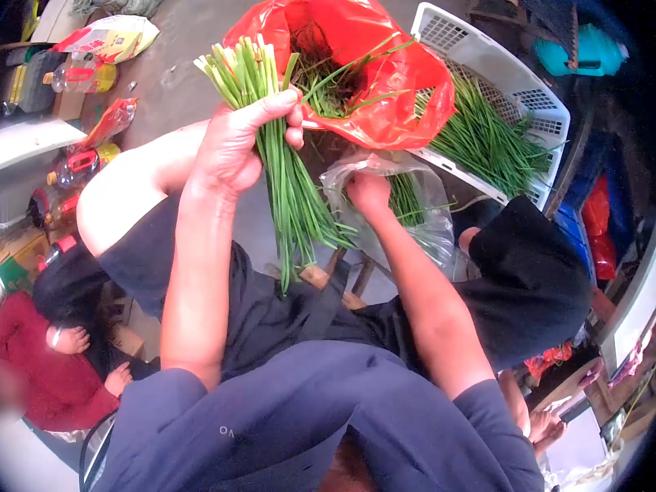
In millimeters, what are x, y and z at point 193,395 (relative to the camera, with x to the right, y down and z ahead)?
(-125, 144, 184)

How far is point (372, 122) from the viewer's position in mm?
330

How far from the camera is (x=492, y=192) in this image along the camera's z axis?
1.522ft

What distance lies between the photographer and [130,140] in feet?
1.749

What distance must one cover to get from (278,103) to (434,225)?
45.3cm

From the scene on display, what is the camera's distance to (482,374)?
0.207 metres

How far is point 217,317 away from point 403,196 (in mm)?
463

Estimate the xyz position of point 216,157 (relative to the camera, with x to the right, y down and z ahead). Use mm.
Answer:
(-92, -76, 187)

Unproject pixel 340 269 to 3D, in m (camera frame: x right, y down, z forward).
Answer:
(0.021, 0.041, 0.436)

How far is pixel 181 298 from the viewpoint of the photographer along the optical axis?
0.740 feet

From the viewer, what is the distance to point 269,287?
0.349m

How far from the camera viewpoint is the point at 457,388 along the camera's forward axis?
205mm

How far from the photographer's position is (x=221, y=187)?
0.211 metres

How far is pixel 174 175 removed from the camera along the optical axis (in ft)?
0.884

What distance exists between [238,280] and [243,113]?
207 mm
